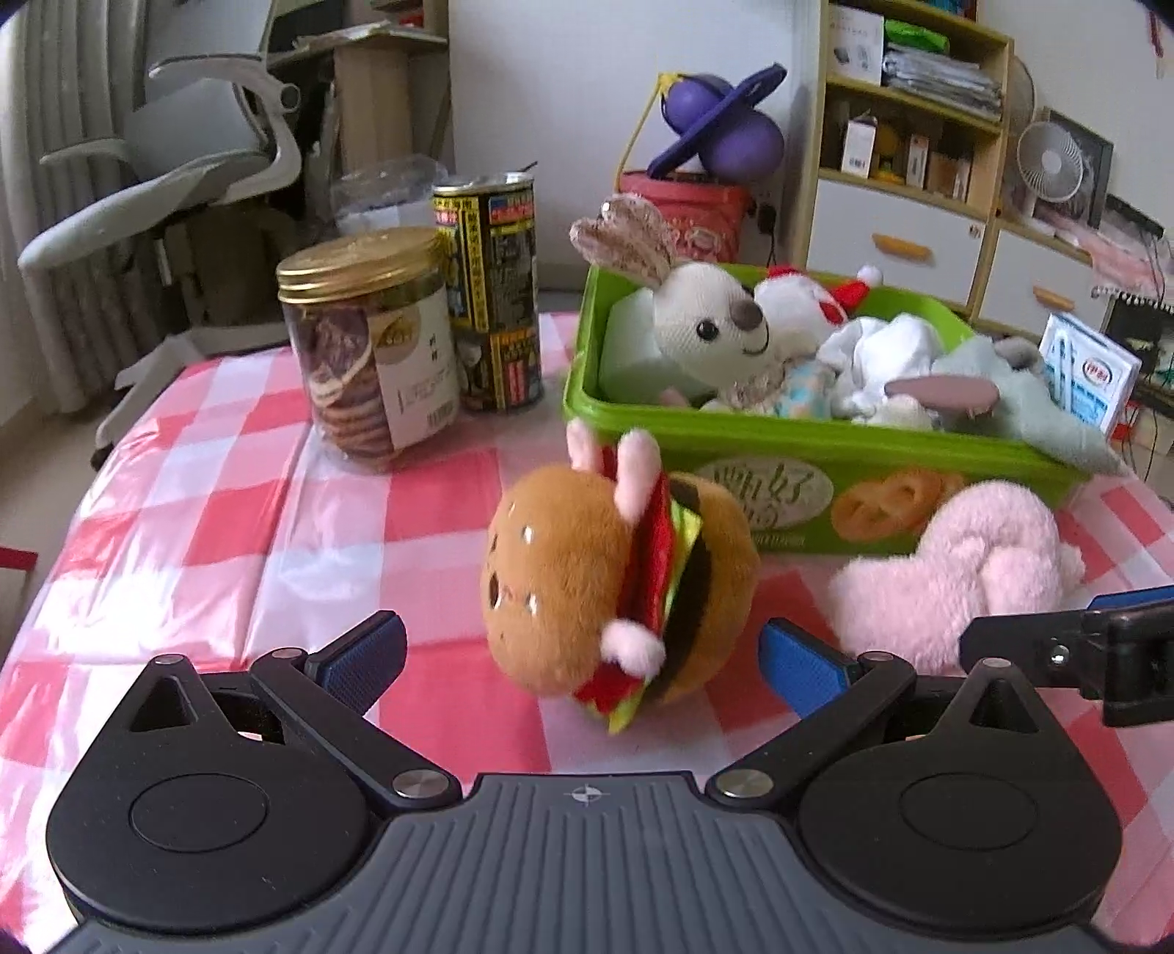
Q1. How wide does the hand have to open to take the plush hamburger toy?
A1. 0.078 m

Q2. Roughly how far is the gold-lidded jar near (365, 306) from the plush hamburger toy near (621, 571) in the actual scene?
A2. 0.167 m

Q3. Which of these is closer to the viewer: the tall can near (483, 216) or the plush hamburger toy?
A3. The plush hamburger toy

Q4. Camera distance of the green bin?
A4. 0.193 m

